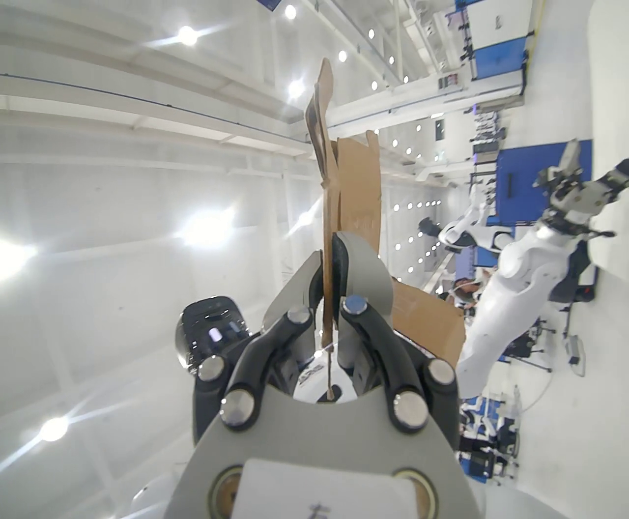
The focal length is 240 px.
> Next, the distance between the point at [118, 411] and the point at [173, 133].
Options: 16 feet | 30 feet
16 feet
> Give me the range from the camera to the point at [157, 18].
Options: 44 feet | 22 feet | 5 feet | 11 feet
11 feet
> From the camera, how far is the point at [130, 491]?
Options: 20 feet | 12 feet | 34 feet
12 feet
> Which object has the greater depth, the point at [173, 133] or the point at [516, 174]?
Options: the point at [516, 174] | the point at [173, 133]
the point at [173, 133]
> Please tell me the depth of the point at [109, 373] as seen from the camera.
Options: 12 feet | 6 feet
12 feet
